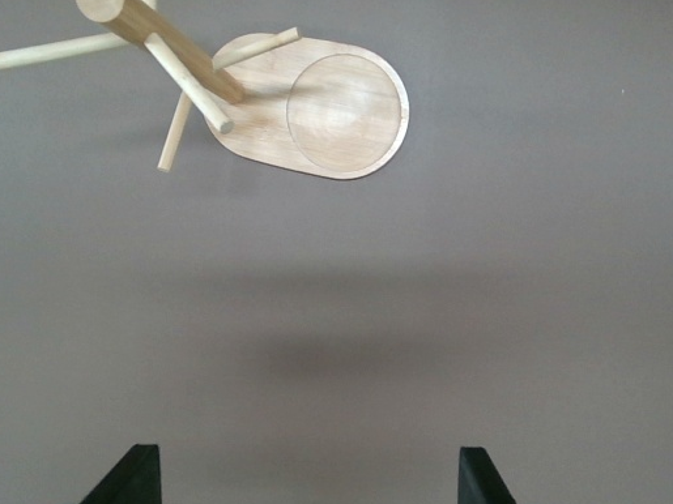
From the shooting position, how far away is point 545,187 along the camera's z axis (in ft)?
1.78

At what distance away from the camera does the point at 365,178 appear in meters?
0.55

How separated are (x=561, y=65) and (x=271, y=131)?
310mm

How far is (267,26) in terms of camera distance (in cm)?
52.8

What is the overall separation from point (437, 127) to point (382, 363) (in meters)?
0.27

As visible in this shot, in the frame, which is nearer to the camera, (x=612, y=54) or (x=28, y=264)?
(x=612, y=54)

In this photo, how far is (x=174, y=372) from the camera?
586 mm

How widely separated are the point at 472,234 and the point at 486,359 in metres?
0.15

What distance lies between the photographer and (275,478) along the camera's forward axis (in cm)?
60.2

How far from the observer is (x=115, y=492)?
0.12m

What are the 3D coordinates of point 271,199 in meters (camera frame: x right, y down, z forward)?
(-0.071, -0.057, 0.554)

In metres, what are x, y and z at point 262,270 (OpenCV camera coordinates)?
(-0.083, 0.021, 0.565)

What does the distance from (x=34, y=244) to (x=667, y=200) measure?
69.8cm

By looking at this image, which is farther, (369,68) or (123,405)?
(123,405)

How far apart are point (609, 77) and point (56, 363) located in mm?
689

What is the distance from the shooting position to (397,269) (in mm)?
561

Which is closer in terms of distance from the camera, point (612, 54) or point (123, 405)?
point (612, 54)

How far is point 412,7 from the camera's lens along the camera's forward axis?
521 millimetres

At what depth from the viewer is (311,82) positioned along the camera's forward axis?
1.741 ft

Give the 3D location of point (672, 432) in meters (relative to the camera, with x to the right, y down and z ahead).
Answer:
(0.396, 0.213, 0.580)

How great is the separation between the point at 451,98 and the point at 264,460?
1.522 feet
